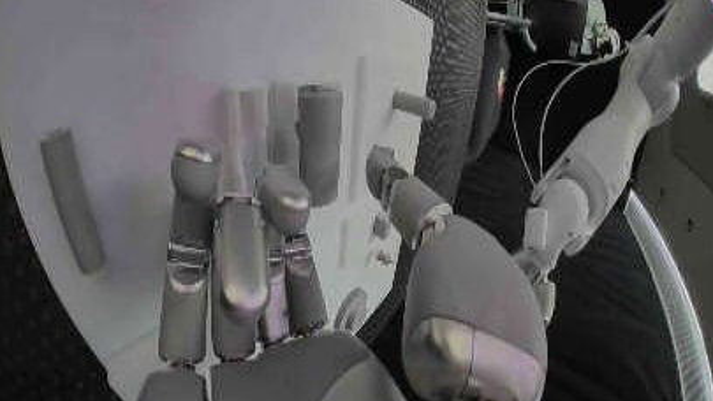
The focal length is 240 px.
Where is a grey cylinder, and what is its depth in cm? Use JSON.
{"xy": [319, 108], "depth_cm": 12.7}
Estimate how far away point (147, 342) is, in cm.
11.3
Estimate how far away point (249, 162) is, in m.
0.14
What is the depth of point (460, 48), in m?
0.38
